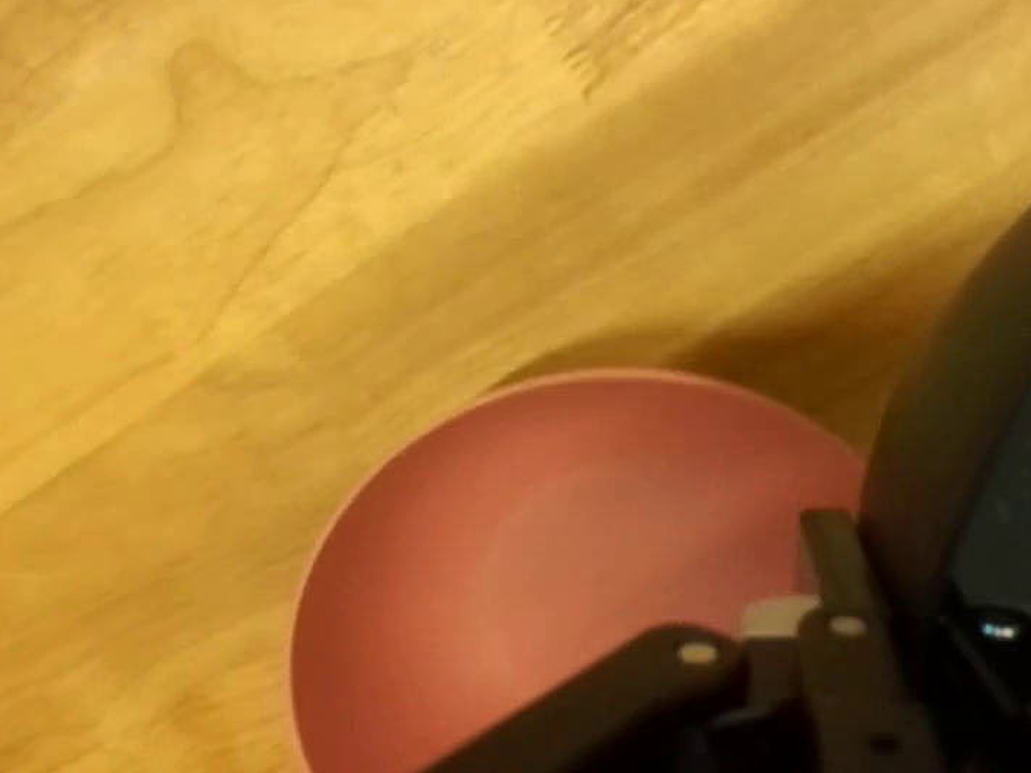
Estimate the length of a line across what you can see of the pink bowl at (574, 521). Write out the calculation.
Actual size ≈ 15.2 cm
Edge pixels: (291, 665), (807, 420)
Size in the image = √((807 - 291)² + (665 - 420)²) = 571 px
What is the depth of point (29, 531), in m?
0.327
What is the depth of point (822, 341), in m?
0.316
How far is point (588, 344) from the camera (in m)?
0.314
